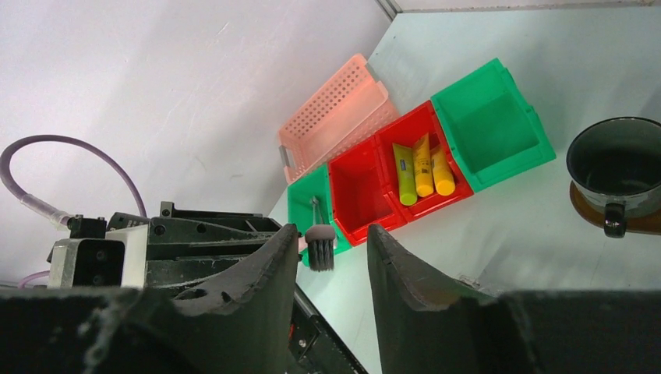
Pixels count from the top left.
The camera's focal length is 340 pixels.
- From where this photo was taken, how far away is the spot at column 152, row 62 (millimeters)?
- 684 mm.
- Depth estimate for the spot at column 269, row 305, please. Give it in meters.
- 0.080 m.
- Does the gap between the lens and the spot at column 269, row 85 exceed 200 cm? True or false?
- False.
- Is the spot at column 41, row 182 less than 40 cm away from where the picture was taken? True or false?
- False.
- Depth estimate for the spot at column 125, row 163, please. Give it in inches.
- 28.7 in.
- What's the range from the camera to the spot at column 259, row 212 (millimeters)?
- 959 mm.
